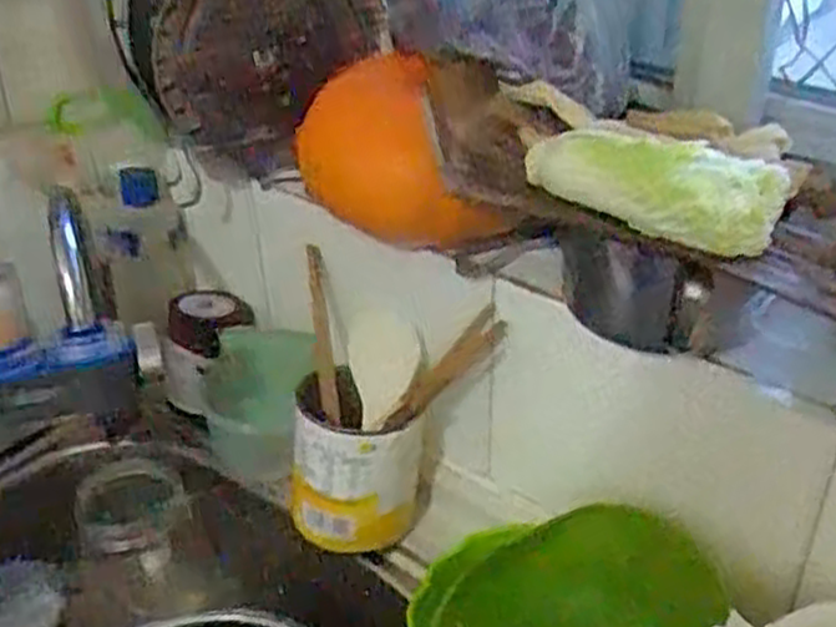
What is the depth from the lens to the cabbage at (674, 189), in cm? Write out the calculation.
Opposite edges: (529, 148), (778, 219)
Real size across the view ≈ 15.0 cm
Size in pixels = sqrt((778 - 529)^2 + (219 - 148)^2) = 259 px
Focal length ≈ 960 px
Distance from the camera = focal length * real size / size in pixels = 960 * 15.0 / 259 = 55.6 cm
